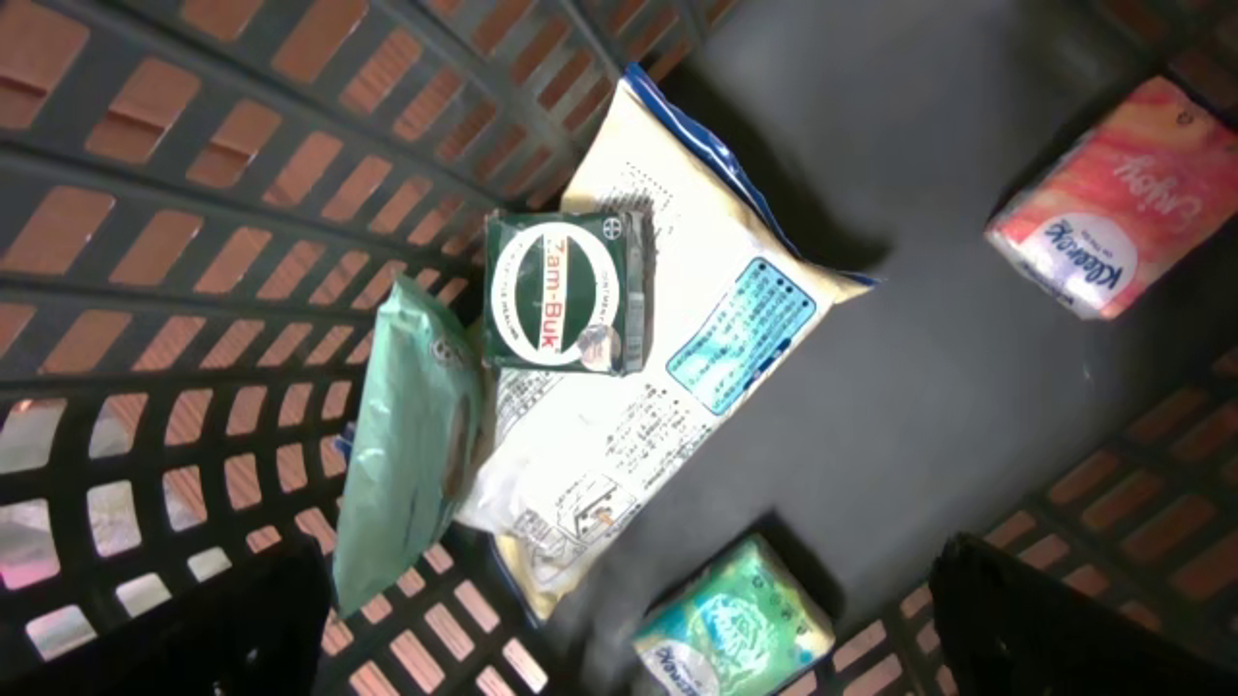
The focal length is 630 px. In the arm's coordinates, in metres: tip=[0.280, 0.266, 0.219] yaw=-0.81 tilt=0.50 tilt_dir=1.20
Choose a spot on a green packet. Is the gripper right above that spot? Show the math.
Green packet: pixel (565, 260)
Going straight down, the gripper lands at: (710, 431)
Gap right in the picture ≈ -0.055 m
Gap up in the picture ≈ 0.068 m
Picture right, in the arm's axes = (cos(yaw), sin(yaw)) = (cos(-0.81), sin(-0.81)) = (0.689, -0.724)
Picture up, in the arm's axes = (-sin(yaw), cos(yaw)) = (0.724, 0.689)
Move = gap right × picture right + gap up × picture up = -0.055 × (0.689, -0.724) + 0.068 × (0.724, 0.689) = (0.011, 0.087) m
Goal = tip + move = (0.280, 0.266) + (0.011, 0.087) = (0.291, 0.353) m
Length of the move = √(0.011² + 0.087²) = 0.088 m
Lined up (within 0.02 m)? 0.088 ≥ 0.02, so no
